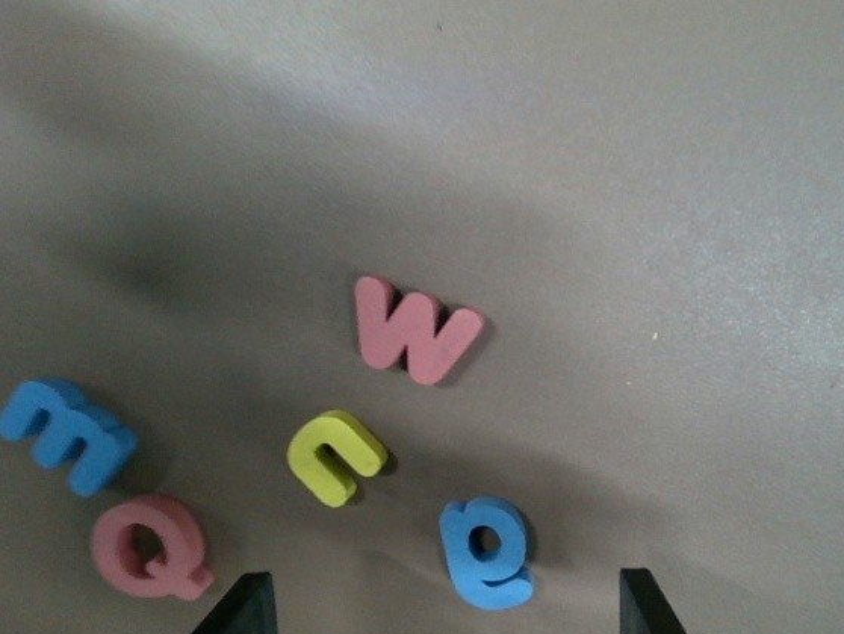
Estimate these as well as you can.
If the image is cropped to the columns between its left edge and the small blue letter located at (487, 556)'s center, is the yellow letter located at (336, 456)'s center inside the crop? yes
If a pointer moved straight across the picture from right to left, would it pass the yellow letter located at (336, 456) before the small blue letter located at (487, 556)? no
